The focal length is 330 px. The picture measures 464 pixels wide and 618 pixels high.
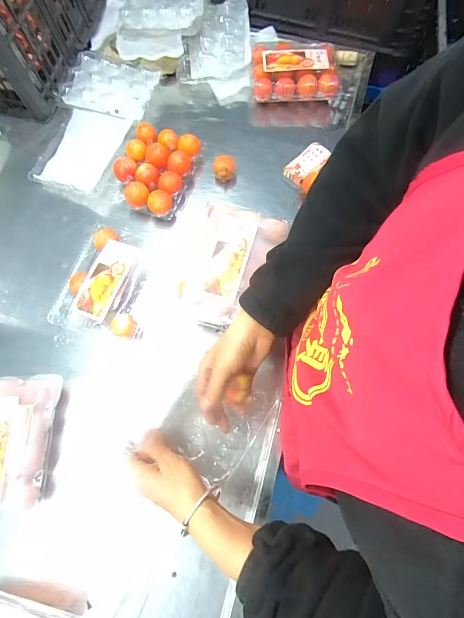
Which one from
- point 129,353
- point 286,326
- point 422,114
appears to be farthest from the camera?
point 129,353

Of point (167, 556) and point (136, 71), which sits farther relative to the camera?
point (136, 71)

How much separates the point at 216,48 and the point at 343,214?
0.606m

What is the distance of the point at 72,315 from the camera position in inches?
21.06

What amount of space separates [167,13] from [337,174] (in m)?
0.624

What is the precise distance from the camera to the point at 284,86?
2.310 ft

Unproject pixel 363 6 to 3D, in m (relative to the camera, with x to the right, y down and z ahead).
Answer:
(0.285, -0.659, 0.728)

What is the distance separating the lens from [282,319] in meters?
0.402

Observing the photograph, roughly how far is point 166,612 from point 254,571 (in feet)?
0.793

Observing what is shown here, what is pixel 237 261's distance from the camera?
0.499 m

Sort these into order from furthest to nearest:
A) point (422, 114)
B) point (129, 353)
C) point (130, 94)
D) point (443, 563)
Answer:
point (130, 94) > point (129, 353) > point (422, 114) > point (443, 563)

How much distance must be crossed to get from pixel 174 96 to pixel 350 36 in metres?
0.430

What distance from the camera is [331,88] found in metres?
0.704

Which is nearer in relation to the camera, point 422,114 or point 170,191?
point 422,114

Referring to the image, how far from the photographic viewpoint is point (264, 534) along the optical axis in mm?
335

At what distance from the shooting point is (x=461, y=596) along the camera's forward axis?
0.476ft

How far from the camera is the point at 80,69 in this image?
688 millimetres

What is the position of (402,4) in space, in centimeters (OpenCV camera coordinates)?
(35.8, -63.8, 70.1)

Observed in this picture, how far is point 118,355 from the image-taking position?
587mm

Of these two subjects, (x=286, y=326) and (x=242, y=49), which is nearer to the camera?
(x=286, y=326)

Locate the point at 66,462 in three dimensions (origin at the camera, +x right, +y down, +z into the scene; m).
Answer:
(-0.265, 0.247, 0.537)

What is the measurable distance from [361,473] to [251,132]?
69.0 cm

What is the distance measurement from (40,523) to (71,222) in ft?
1.678
